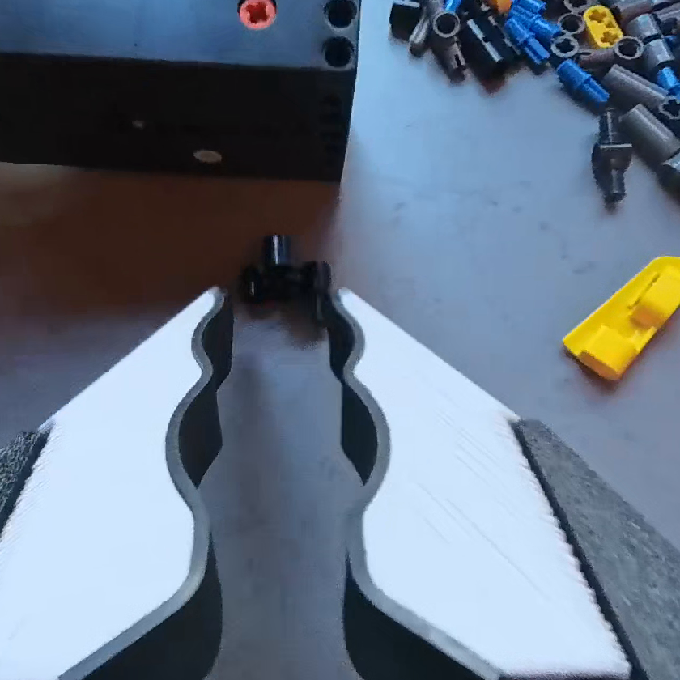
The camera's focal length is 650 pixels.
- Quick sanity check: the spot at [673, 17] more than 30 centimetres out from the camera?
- No
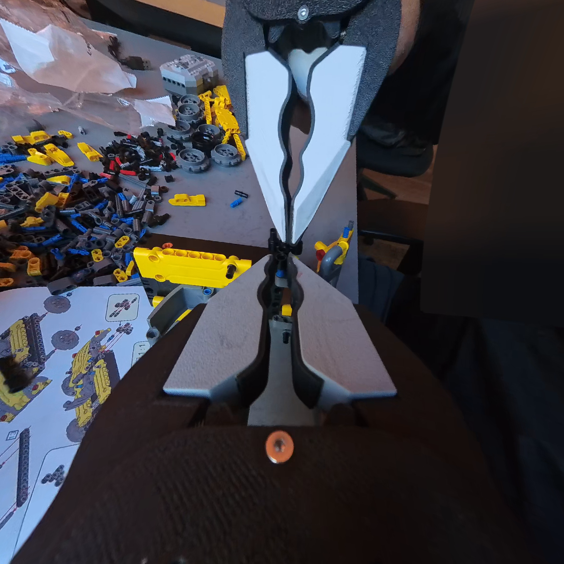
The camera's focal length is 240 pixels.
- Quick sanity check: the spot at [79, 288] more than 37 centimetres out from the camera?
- No
